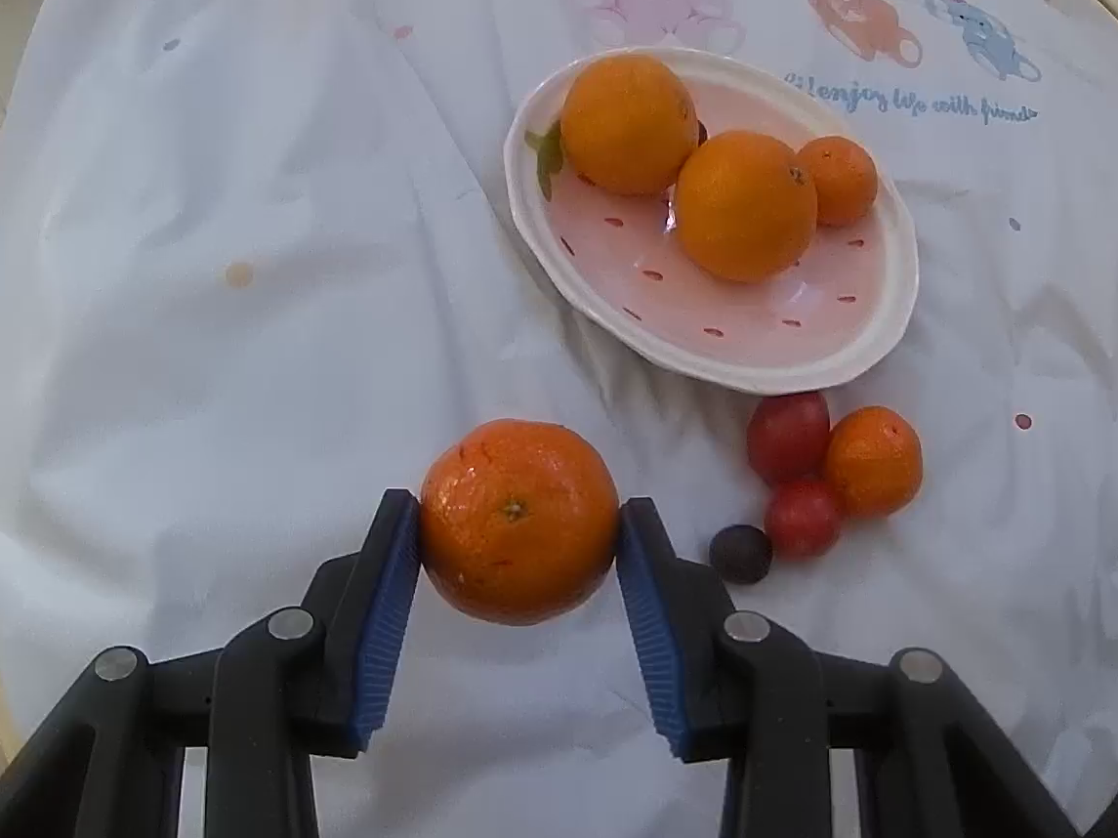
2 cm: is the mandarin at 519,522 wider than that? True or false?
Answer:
true
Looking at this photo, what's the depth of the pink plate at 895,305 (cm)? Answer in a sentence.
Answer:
Measured from the camera, the pink plate at 895,305 is 22.2 cm away.
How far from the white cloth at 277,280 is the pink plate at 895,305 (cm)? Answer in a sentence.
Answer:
Measured point to point, the pink plate at 895,305 and the white cloth at 277,280 are 25.0 cm apart.
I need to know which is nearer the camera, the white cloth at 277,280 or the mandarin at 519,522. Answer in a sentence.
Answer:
When the white cloth at 277,280 and the mandarin at 519,522 are compared by distance to the camera, the closer is the mandarin.
